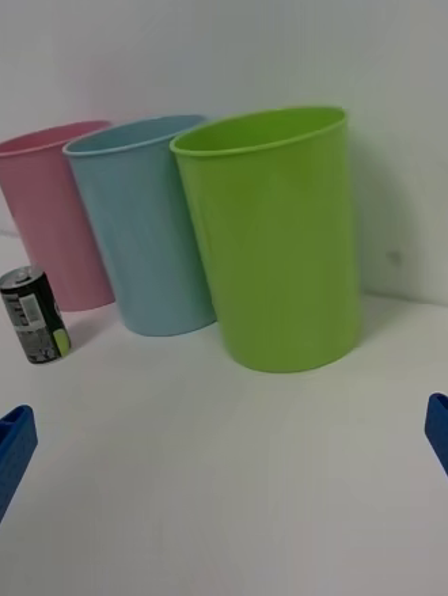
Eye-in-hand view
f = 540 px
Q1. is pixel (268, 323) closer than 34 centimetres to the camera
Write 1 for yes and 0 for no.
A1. 0

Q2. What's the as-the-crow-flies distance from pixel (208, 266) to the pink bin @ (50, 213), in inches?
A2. 10.3 inches

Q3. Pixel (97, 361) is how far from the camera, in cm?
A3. 60.3 centimetres

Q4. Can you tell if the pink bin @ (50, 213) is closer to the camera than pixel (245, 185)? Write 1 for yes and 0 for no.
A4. 0

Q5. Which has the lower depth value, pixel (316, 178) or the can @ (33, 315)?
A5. Pixel (316, 178)

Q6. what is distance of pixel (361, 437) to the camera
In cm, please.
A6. 42.6 centimetres

